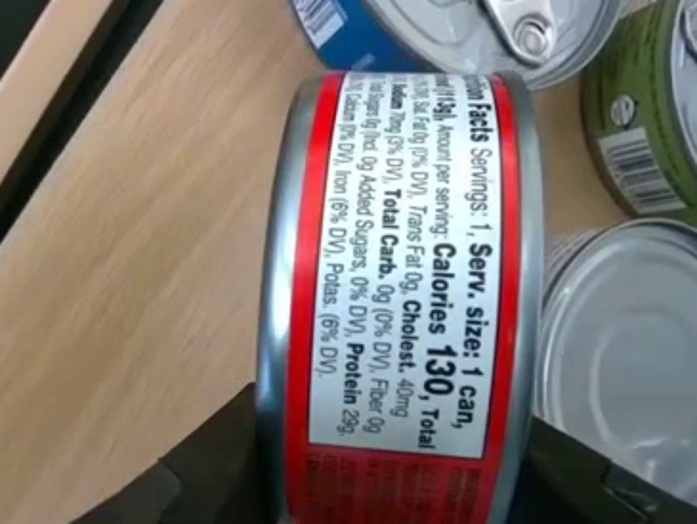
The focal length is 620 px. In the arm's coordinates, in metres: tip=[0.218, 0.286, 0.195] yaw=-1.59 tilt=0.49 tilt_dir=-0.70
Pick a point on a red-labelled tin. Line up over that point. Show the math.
Red-labelled tin: at (401, 306)
Where the gripper would land: (287, 382)
Error right in the picture ≈ -0.011 m, after correcting for the viewing angle (in raw pixels, the point is right of the landing spot)
Error up in the picture ≈ 0.017 m
Picture right, in the arm's axes = (cos(yaw), sin(yaw)) = (cos(-1.59), sin(-1.59)) = (-0.019, -1.000)
Picture up, in the arm's axes = (-sin(yaw), cos(yaw)) = (1.000, -0.019)
Move = error right × picture right + error up × picture up = -0.011 × (-0.019, -1.000) + 0.017 × (1.000, -0.019) = (0.017, 0.011) m
Goal = tip + move = (0.218, 0.286) + (0.017, 0.011) = (0.235, 0.297) m
Distance to move = √(0.017² + 0.011²) = 0.02025 m
Lined up already (within 0.02 m)? 0.02025 ≥ 0.02, so no
